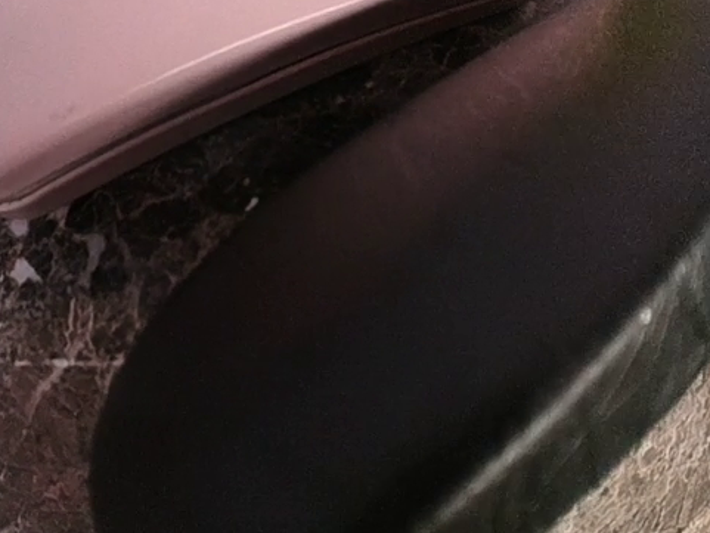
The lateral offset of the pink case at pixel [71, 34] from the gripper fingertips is 4 cm left.
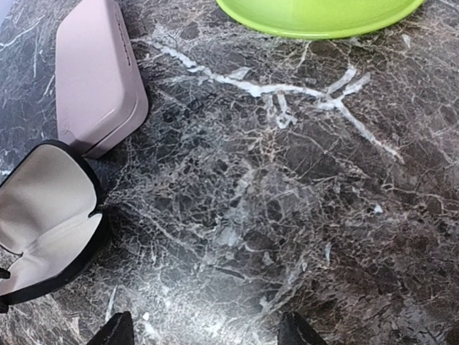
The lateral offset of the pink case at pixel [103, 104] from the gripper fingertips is 7 cm left.
